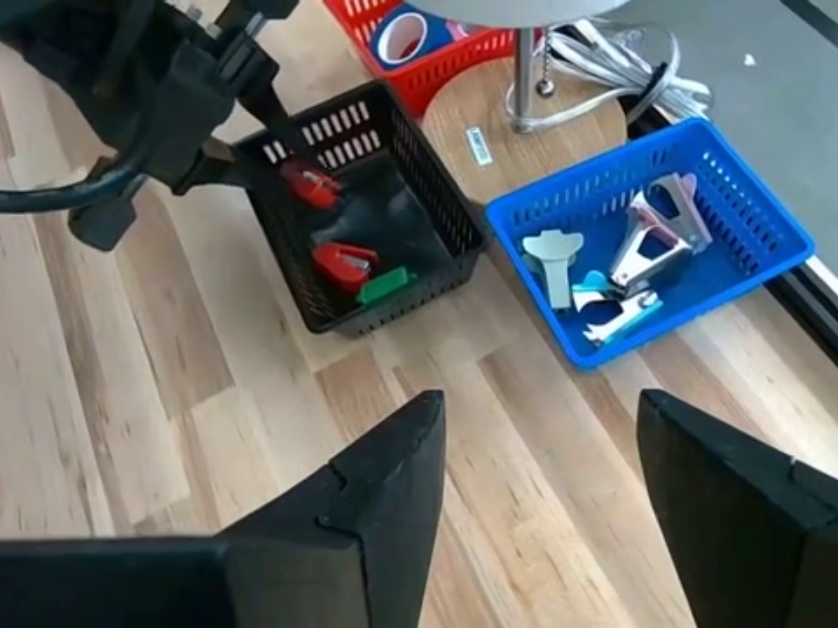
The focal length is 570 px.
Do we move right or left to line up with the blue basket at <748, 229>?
Right
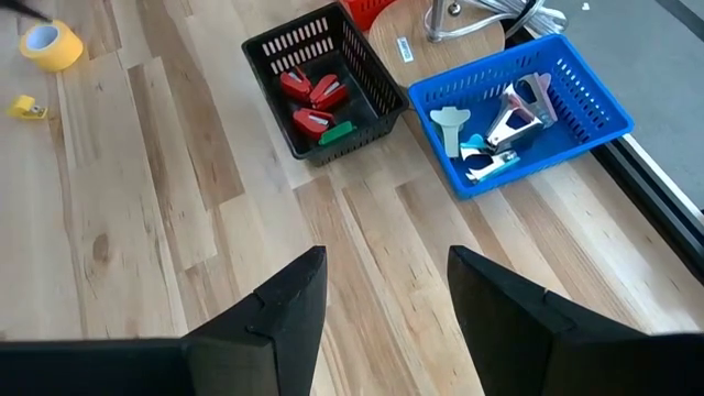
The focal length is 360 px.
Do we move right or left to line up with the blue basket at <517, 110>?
Right
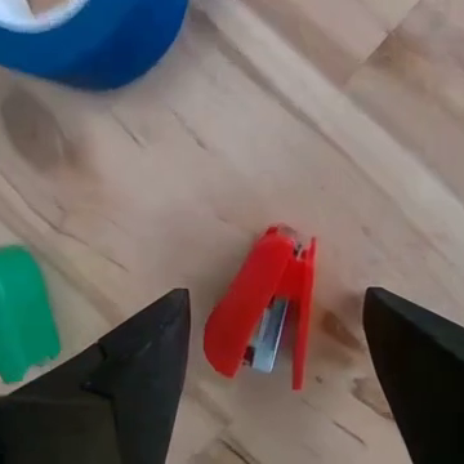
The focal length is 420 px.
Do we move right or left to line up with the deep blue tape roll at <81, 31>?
Left
